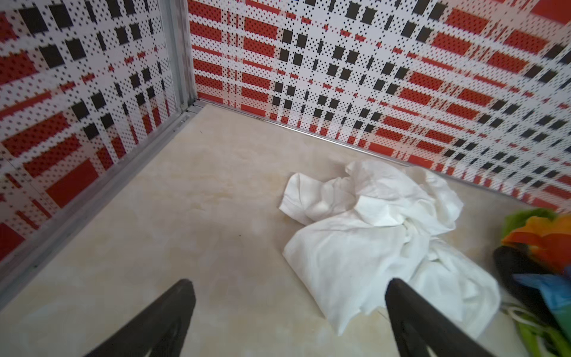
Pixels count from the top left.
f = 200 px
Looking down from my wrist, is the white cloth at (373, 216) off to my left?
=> nope
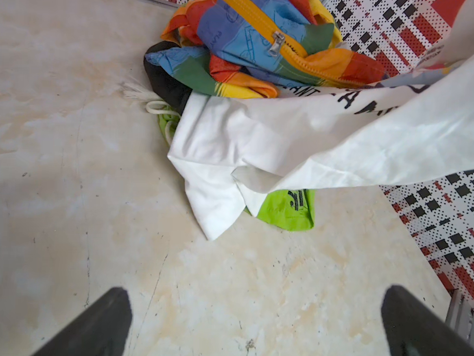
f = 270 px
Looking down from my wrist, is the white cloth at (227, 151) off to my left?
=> yep
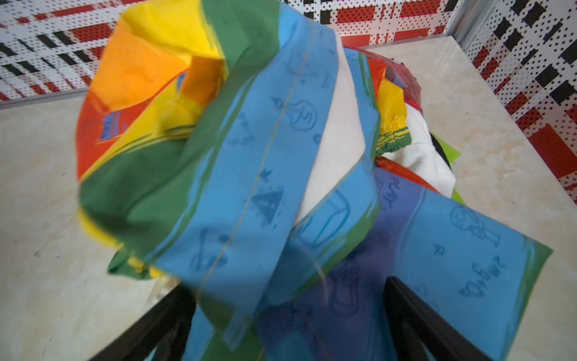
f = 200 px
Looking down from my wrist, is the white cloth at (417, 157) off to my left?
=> nope
